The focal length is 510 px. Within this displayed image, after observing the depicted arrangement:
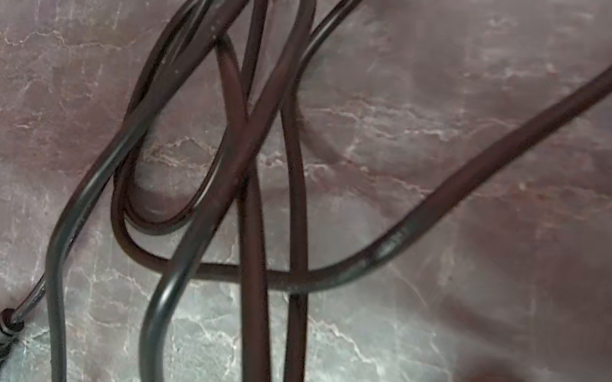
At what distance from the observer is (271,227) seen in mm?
182

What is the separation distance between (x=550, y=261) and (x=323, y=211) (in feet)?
0.224

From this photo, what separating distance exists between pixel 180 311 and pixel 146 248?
0.028 m

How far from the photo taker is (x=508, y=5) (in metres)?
0.160

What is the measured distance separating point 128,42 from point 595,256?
0.622 feet

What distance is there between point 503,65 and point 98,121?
0.542ft

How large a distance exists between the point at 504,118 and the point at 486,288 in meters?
0.047

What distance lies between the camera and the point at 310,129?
0.180 metres

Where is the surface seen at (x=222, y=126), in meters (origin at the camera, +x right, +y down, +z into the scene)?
(-0.033, -0.024, 0.194)

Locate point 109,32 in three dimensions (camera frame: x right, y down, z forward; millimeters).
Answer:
(-92, -69, 222)

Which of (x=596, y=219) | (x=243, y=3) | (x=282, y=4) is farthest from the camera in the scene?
(x=282, y=4)

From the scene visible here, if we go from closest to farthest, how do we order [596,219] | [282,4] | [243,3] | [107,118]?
[596,219]
[243,3]
[282,4]
[107,118]

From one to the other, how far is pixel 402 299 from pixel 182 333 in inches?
3.26

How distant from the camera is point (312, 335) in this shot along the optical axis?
0.567 ft

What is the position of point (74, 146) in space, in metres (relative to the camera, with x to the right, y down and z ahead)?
(-0.107, -0.019, 0.222)

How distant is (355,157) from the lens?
0.568 ft

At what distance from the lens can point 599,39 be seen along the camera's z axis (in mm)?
150

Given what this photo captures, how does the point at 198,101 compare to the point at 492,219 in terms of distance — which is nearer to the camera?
the point at 492,219

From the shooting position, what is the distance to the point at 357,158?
0.567ft

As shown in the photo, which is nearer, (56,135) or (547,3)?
(547,3)

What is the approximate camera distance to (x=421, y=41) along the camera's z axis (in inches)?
6.63

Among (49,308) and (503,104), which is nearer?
(503,104)

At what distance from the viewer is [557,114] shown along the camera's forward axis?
15.0 centimetres
